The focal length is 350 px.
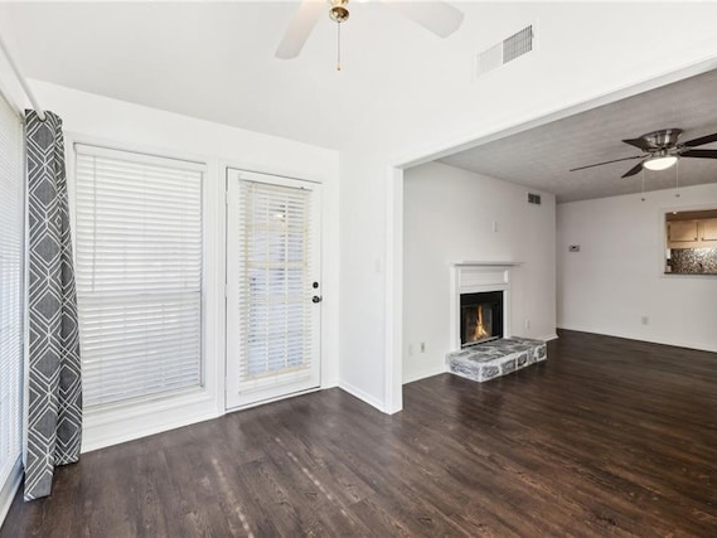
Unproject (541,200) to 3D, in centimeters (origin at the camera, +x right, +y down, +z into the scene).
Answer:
(305, -114, 595)

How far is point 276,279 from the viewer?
131 inches

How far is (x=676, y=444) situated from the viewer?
259 centimetres

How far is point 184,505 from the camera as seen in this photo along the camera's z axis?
1.90 m

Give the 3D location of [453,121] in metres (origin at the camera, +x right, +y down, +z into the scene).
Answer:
(0.67, -1.05, 2.51)

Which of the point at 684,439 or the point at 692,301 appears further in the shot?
the point at 692,301

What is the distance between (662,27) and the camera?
157 cm

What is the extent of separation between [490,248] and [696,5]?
3.66 metres

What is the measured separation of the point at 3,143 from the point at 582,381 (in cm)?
524

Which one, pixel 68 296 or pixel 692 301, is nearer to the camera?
pixel 68 296

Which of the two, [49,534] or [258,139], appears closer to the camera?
[49,534]

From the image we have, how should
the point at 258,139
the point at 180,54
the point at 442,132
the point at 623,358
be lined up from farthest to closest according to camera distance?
the point at 623,358, the point at 258,139, the point at 442,132, the point at 180,54

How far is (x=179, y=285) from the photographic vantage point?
2.82 m

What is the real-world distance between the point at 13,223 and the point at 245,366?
6.29 feet

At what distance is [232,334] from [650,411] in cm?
375

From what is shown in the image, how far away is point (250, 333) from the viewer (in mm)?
3201

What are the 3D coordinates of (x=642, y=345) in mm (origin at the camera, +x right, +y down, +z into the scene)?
(4434, 1206, 5609)

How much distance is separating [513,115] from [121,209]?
2786 mm

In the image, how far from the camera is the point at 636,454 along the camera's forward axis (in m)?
2.46

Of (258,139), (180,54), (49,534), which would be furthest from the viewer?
(258,139)

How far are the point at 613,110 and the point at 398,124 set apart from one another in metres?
1.71

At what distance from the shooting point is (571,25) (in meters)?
1.81

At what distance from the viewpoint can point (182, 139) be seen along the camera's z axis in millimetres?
2810
